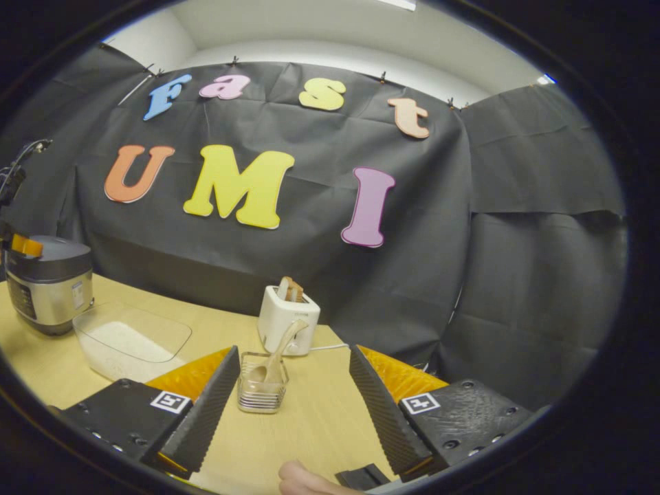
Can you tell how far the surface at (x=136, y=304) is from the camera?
49.6 cm.
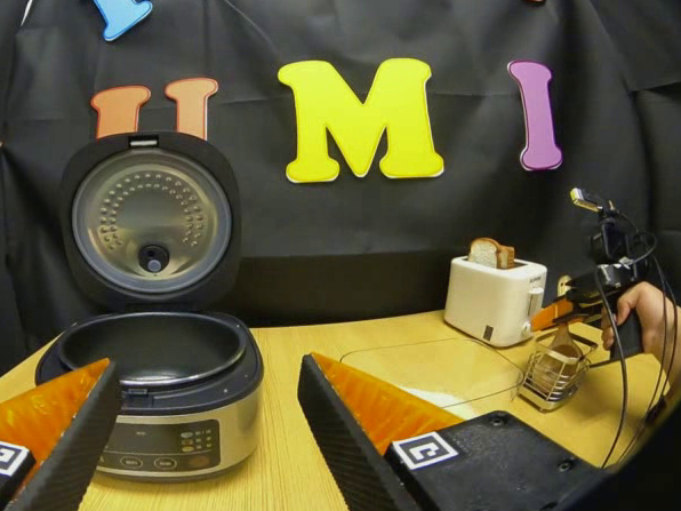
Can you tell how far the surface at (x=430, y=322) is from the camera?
76.9 cm.
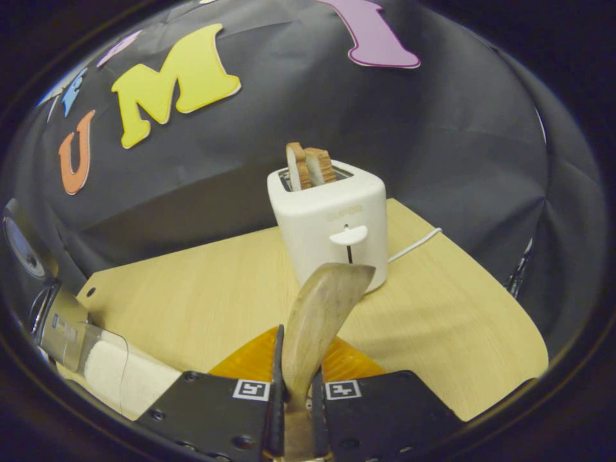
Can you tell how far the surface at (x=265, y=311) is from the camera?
26.3 cm.
